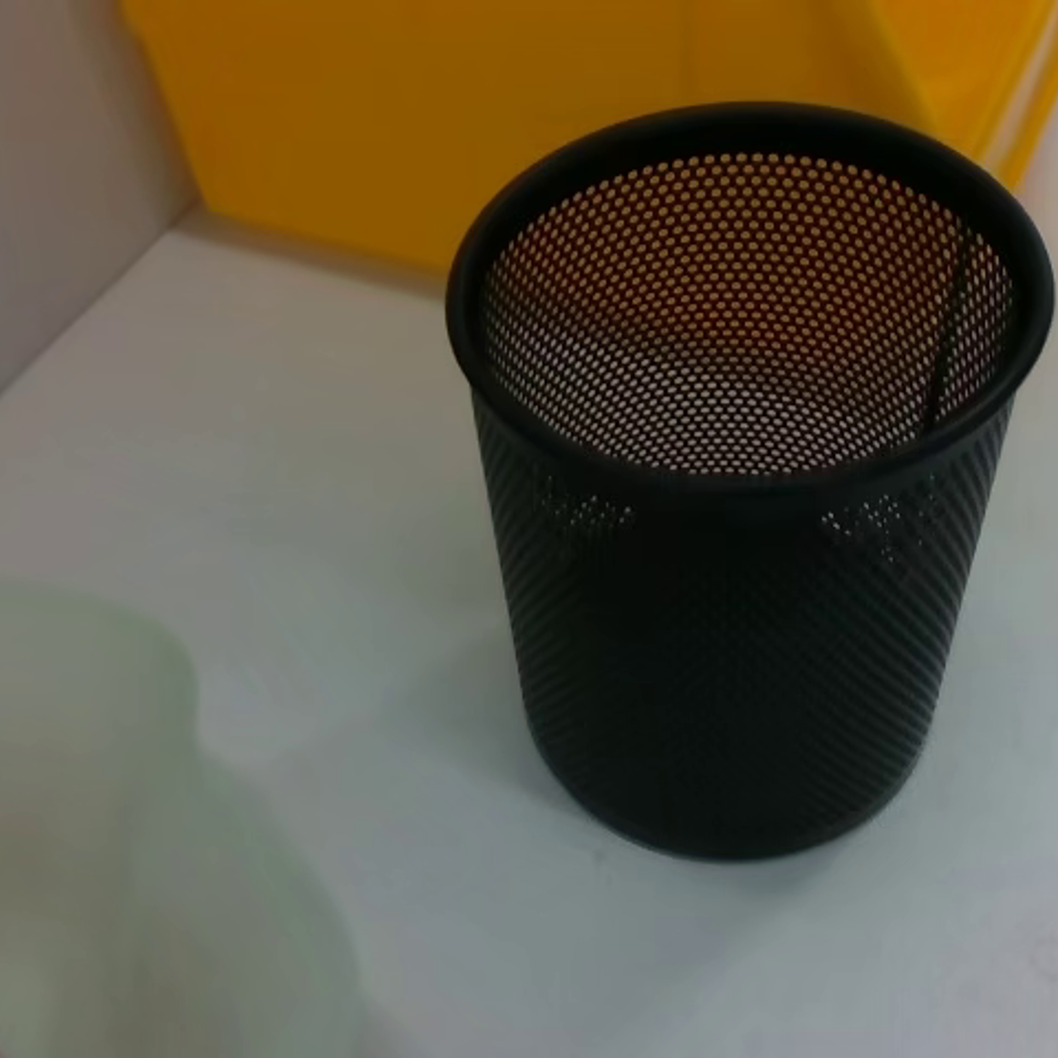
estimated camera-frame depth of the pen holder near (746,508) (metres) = 0.167
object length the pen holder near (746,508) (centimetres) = 12.7
